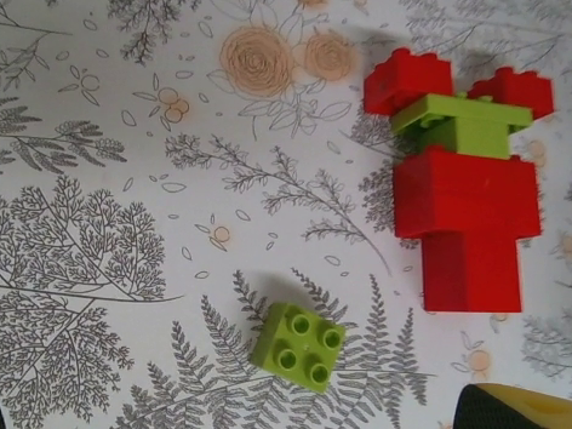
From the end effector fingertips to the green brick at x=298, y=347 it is 120 mm.
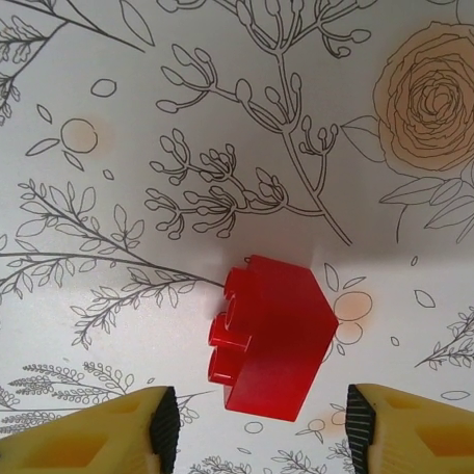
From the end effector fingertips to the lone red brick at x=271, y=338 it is 15 mm.
